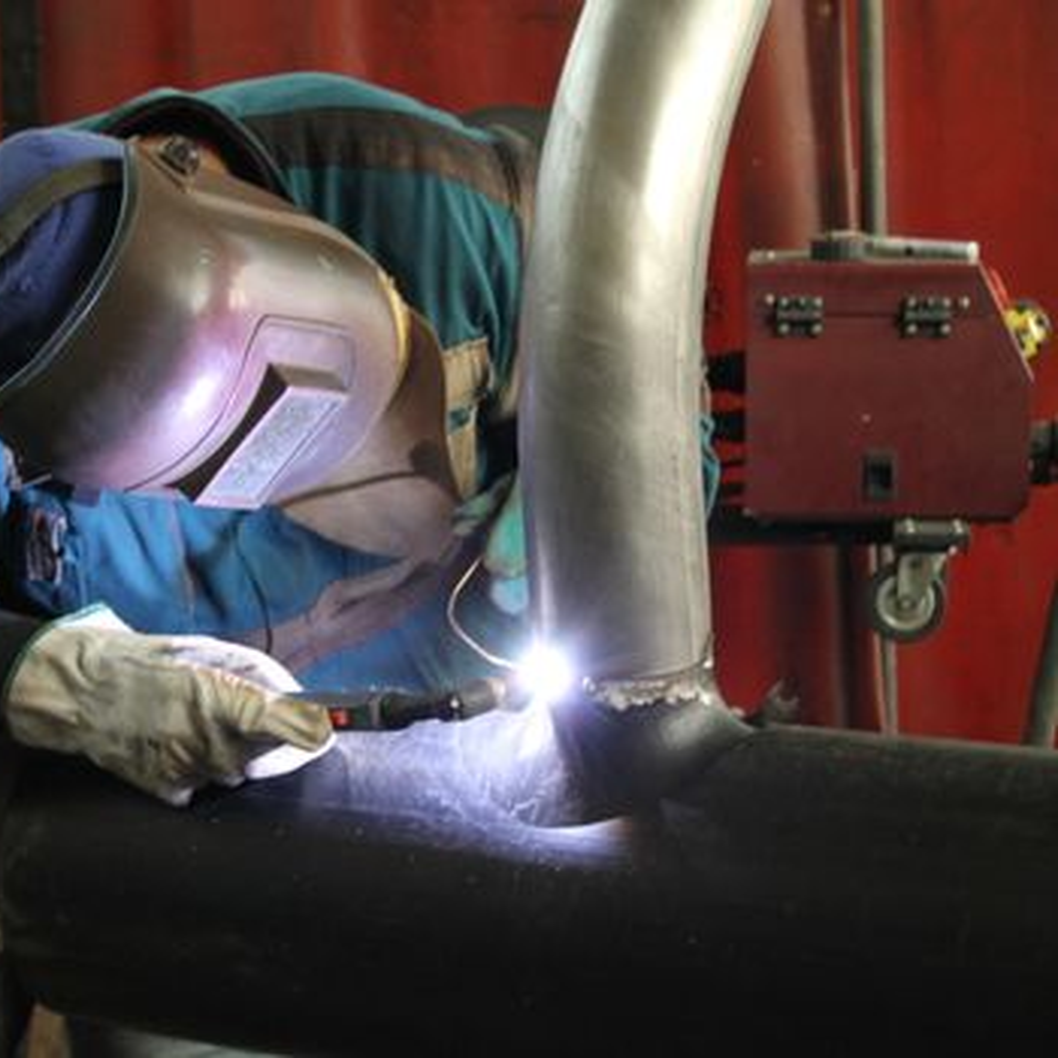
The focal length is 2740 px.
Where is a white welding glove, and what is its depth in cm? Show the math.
Location: (161, 705)
Edges: (10, 678), (331, 739)
Apparent size = √((331 - 10)² + (739 - 678)²) = 327 px
Actual size ≈ 21.0 cm
Distance from the camera = focal length × actual size / apparent size = 2740 × 21.0 / 327 = 176.0 cm
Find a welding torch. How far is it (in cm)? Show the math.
Location: (412, 705)
Edges: (294, 696), (521, 696)
Apparent size = 521 - 294 = 227 px
Actual size ≈ 13.7 cm
Distance from the camera = focal length × actual size / apparent size = 2740 × 13.7 / 227 = 165.4 cm
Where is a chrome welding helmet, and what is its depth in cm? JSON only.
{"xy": [167, 331], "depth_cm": 174.8}
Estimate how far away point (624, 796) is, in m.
1.51
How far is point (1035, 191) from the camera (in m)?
3.05
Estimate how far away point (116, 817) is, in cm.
172.5
